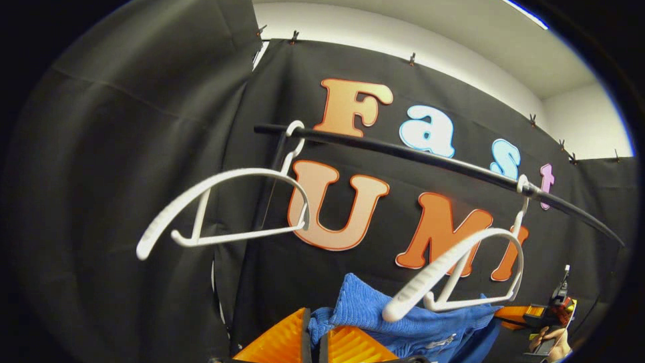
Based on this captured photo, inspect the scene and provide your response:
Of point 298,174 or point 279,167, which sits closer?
point 279,167

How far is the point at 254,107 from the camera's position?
2.625 feet

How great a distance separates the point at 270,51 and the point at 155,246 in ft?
3.435

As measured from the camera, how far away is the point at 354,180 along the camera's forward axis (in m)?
0.707

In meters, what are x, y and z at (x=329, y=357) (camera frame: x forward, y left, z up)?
(0.069, -0.004, -0.095)

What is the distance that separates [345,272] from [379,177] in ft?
1.327

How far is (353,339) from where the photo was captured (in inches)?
3.40

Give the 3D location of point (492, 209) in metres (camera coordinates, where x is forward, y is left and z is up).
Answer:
(0.610, -0.641, -0.093)

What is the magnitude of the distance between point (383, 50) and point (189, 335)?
67.08 inches

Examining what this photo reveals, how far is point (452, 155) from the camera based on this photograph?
68.5 cm

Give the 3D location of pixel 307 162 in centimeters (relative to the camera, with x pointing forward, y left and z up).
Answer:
(72.8, 5.1, 7.5)

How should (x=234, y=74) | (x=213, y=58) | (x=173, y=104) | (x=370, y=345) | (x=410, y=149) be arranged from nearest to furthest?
(x=370, y=345)
(x=410, y=149)
(x=173, y=104)
(x=213, y=58)
(x=234, y=74)

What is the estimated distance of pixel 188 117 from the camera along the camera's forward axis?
1.680 feet

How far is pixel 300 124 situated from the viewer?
1.008 feet

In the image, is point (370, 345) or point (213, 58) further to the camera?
point (213, 58)

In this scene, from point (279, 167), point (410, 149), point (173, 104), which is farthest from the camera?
point (173, 104)

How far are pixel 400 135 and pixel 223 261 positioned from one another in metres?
0.898

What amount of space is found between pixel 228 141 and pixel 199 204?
0.724m

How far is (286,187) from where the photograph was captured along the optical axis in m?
0.764

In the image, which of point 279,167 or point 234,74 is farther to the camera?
point 234,74

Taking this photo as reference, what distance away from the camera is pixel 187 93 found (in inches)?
18.48

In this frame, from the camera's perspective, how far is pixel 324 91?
77.5cm

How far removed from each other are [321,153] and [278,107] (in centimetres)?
29.1
